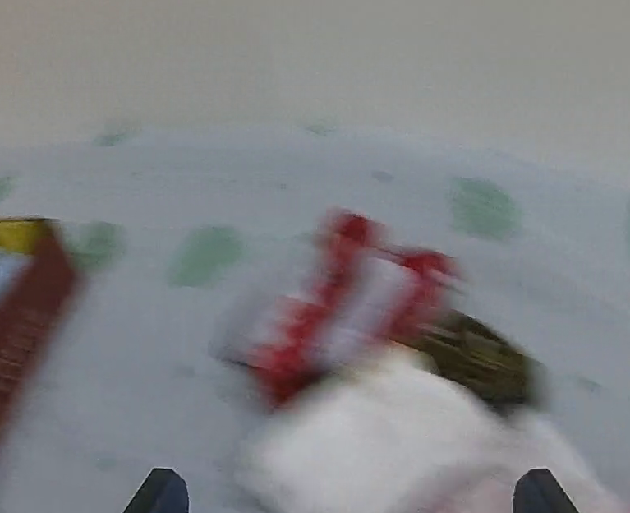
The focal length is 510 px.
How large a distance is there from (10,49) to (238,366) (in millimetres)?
458

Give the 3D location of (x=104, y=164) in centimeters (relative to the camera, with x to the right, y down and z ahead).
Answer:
(-19.5, -9.1, 44.0)

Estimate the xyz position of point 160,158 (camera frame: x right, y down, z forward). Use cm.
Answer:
(-13.6, -9.0, 42.9)

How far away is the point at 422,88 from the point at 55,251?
28.8 cm

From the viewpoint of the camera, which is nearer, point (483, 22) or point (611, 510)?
point (611, 510)

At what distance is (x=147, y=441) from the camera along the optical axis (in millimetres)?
224

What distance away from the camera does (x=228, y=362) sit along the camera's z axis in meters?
0.255

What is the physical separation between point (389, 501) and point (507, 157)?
0.293 m

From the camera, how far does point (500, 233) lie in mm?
310

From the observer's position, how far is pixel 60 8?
1.336ft

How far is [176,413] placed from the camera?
0.768 ft

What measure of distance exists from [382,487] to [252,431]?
8.0 cm

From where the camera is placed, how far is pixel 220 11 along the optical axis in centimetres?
38.1

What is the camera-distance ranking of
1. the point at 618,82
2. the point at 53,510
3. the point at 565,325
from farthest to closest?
the point at 618,82 → the point at 565,325 → the point at 53,510

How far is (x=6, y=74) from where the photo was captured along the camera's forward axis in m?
0.473

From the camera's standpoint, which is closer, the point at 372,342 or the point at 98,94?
the point at 372,342

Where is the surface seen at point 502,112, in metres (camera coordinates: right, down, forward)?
(0.142, -0.116, 0.365)

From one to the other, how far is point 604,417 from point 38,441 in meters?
0.291

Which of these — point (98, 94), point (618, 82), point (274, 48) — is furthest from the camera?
point (98, 94)

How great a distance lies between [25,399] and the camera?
0.249 meters

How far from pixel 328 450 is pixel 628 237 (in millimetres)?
257

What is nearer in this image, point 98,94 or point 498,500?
point 498,500

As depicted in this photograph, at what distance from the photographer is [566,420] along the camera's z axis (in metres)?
0.209
